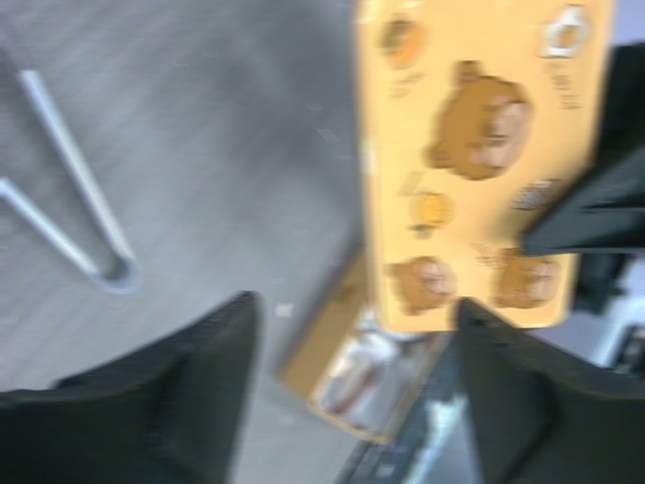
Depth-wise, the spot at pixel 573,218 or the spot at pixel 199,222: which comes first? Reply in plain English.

Between the spot at pixel 199,222 and the spot at pixel 573,218, the nearer to the camera turns out to be the spot at pixel 573,218.

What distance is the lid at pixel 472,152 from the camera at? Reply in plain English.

The z-distance from the camera to the lid at pixel 472,152 is 211 mm.

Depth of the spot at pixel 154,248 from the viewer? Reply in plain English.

From where the picture was taken, the spot at pixel 154,248 is about 305 mm away.

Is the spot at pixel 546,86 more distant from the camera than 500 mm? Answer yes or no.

No

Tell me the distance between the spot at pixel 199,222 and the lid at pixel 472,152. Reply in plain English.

Straight-line distance, the spot at pixel 199,222 to the lid at pixel 472,152: 198 mm.

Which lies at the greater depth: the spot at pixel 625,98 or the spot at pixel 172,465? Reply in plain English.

Of the spot at pixel 625,98 and the spot at pixel 172,465, the more distant from the viewpoint is the spot at pixel 625,98.

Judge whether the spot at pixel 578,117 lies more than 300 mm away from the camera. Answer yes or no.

No

